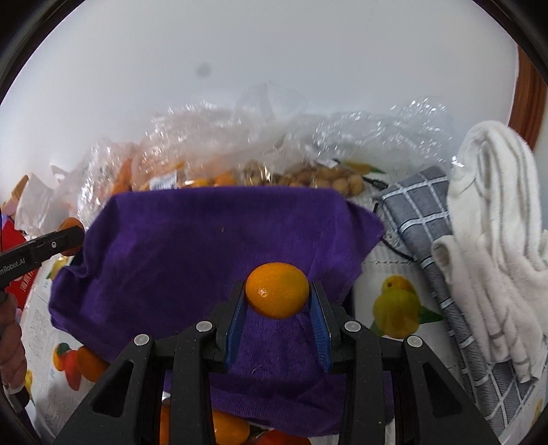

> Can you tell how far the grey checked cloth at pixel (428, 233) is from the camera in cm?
17.1
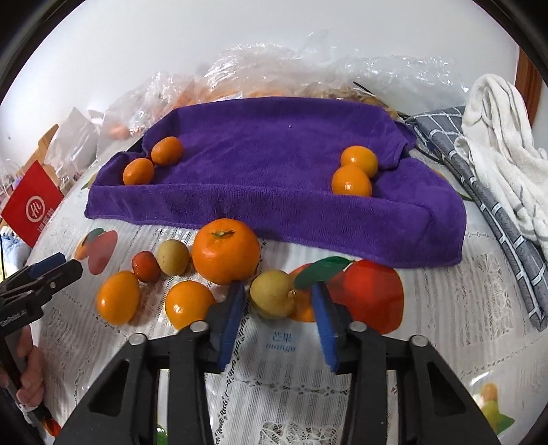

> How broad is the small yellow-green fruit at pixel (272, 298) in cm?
2.4
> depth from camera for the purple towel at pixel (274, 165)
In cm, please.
20.4
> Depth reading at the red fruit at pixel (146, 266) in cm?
12.8
